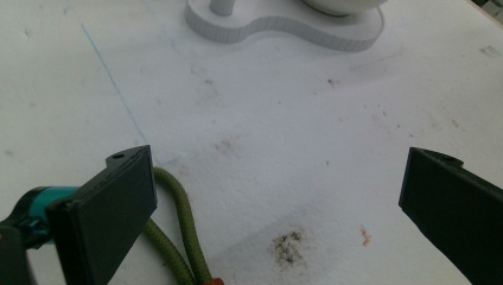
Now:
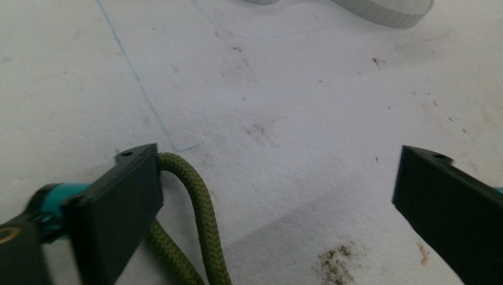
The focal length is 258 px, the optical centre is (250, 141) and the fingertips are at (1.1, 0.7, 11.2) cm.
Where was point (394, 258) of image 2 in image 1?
[339, 241]
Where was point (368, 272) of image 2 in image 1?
[315, 252]
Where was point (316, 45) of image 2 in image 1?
[277, 73]
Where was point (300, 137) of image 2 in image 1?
[260, 148]
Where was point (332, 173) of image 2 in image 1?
[287, 176]
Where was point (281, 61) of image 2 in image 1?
[246, 88]
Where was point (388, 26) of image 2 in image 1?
[343, 51]
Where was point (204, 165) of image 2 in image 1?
[181, 174]
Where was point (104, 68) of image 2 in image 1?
[104, 105]
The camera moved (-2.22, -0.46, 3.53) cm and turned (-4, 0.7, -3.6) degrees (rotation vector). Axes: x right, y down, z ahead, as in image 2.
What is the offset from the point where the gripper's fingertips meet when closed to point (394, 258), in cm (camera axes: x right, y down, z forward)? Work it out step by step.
Same point in image 1: (339, 241)
Lens distortion: small
With the camera's turn undone = (339, 241) rotated by (4, -0.7, 3.6) degrees = (328, 226)
Parallax in x = 328 − 394 = -66 px
Pixels from centre = 328 − 250 = 78 px
Depth = (focal length × move right − pixels from centre × move ahead) / parallax = (258 × (-2.22) − 78 × 3.53) / (-66) = (-572.76 − 275.34) / (-66) = -848.1 / (-66) = 12.8 cm
Right of the camera = (x − centre x) × depth / focal length = (394 − 250) × 12.8 / 258 = 7.1 cm
Down from the camera = (y − centre y) × depth / focal length = (258 − 141) × 12.8 / 258 = 5.8 cm
From the fingertips = (right, down, depth) − fingertips = (7.1, 5.8, 12.8) − (1.1, 0.7, 11.2) = (6.0, 5.1, 1.6) cm
Between the fingers? no
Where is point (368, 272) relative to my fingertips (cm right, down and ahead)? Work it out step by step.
Same point in image 1: (315, 252)
Lens distortion: small
With the camera's turn undone = (315, 252) rotated by (4, -0.7, 3.6) degrees = (304, 235)
Parallax in x = 304 − 368 = -64 px
Pixels from centre = 304 − 250 = 54 px
Depth = (focal length × move right − pixels from centre × move ahead) / parallax = (258 × (-2.22) − 54 × 3.53) / (-64) = (-572.76 − 190.62) / (-64) = -763.38 / (-64) = 11.9 cm
Right of the camera = (x − centre x) × depth / focal length = (368 − 250) × 11.9 / 258 = 5.4 cm
Down from the camera = (y − centre y) × depth / focal length = (272 − 141) × 11.9 / 258 = 6.0 cm
From the fingertips = (right, down, depth) − fingertips = (5.4, 6.0, 11.9) − (1.1, 0.7, 11.2) = (4.3, 5.3, 0.7) cm
Between the fingers? no
